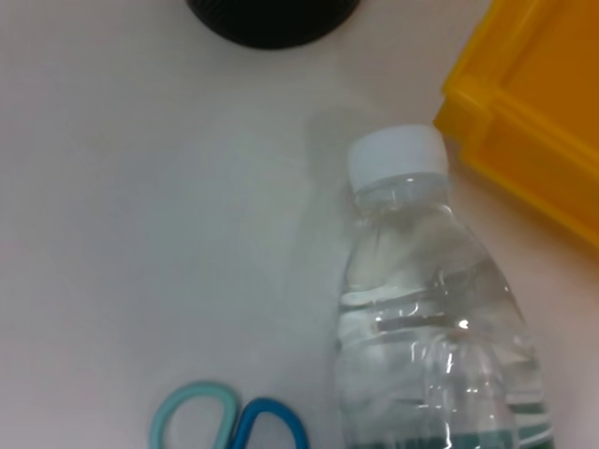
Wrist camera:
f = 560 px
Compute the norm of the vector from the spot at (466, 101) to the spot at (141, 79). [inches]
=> About 5 in, straight-line.
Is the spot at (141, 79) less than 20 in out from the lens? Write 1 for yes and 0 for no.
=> 1
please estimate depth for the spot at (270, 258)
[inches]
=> That's 8 in.
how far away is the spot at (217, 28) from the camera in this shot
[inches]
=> That's 9 in.
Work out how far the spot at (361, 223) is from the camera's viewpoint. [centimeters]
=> It's 21 cm away.
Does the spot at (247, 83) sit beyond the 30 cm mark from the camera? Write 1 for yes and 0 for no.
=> 0
